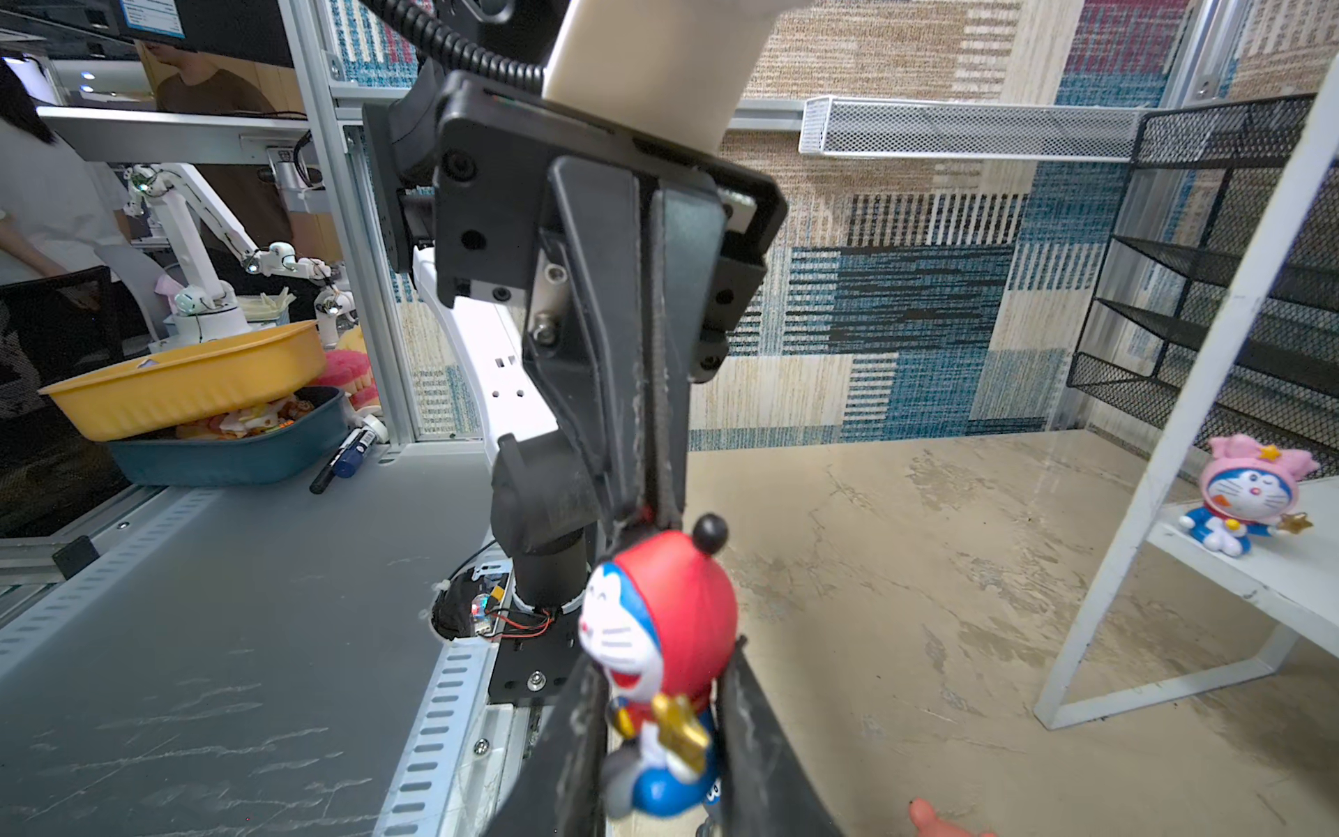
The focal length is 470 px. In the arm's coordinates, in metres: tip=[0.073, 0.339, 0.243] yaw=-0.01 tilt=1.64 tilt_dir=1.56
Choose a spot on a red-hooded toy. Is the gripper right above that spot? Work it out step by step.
Red-hooded toy: at (674, 616)
Going straight down, the gripper lands at: (657, 681)
Error right in the picture ≈ 0.003 m
Error up in the picture ≈ -0.007 m (as if seen from straight overhead; perspective puts the point's pixel above the landing spot)
Picture right, in the arm's axes = (cos(yaw), sin(yaw)) = (cos(-0.01), sin(-0.01)) = (1.000, -0.010)
Picture up, in the arm's axes = (-sin(yaw), cos(yaw)) = (0.010, 1.000)
Move = error right * picture right + error up * picture up = 0.003 * (1.000, -0.010) + (-0.007) * (0.010, 1.000) = (0.003, -0.007) m
Target = tip + move = (0.073, 0.339) + (0.003, -0.007) = (0.076, 0.332) m
Length of the move = sqrt(0.003^2 + (-0.007)^2) = 0.008 m
Lined up (within 0.02 m)? 0.008 < 0.02, so yes
